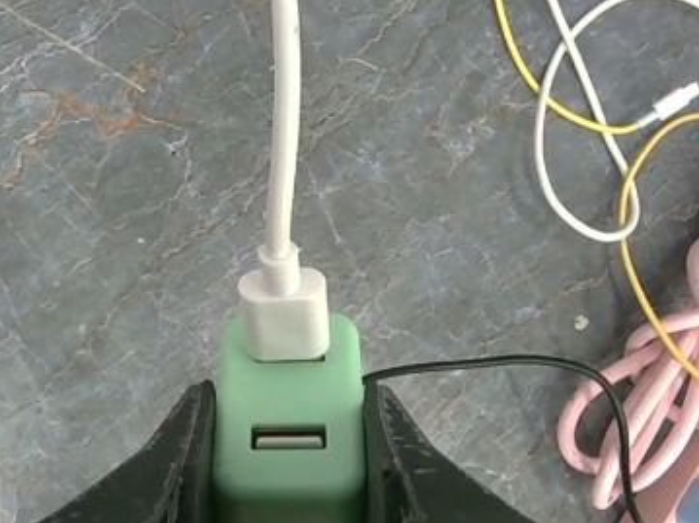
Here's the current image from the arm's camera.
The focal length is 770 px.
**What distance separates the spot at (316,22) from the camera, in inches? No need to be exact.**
12 in

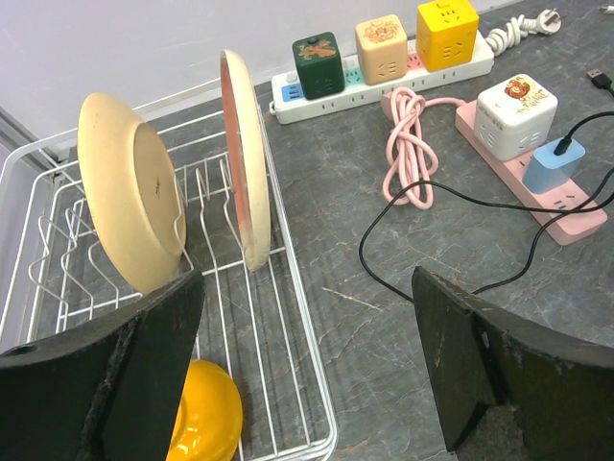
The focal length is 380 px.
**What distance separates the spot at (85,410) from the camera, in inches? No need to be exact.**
3 in

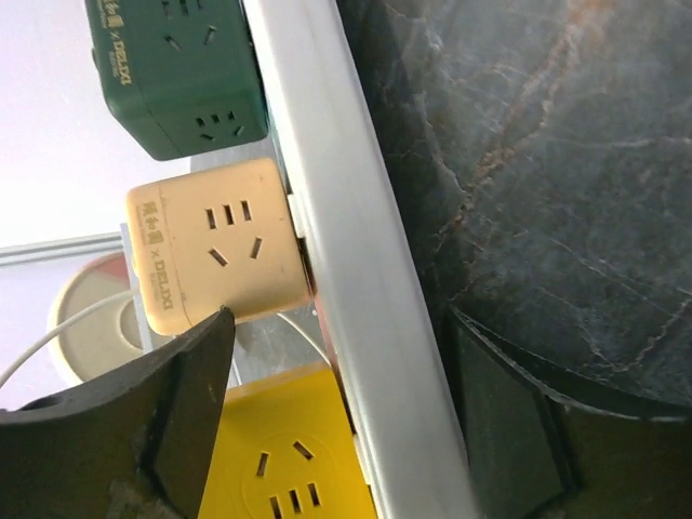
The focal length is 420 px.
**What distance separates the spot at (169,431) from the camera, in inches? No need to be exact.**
4 in

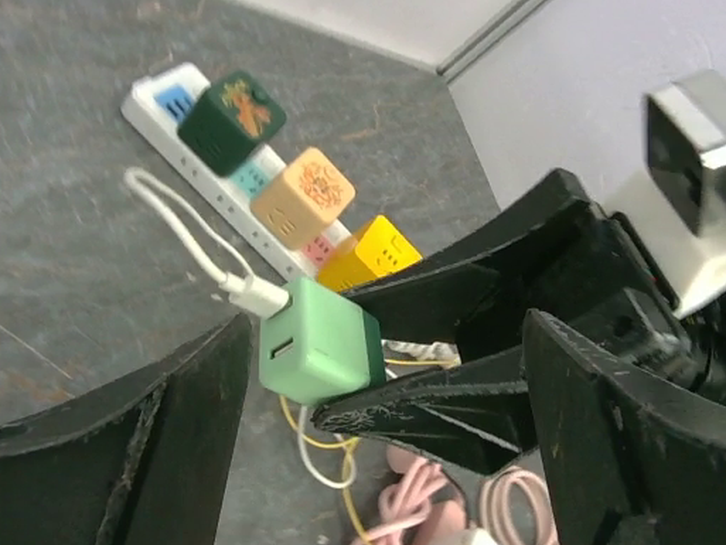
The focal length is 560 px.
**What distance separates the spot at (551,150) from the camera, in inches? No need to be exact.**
32 in

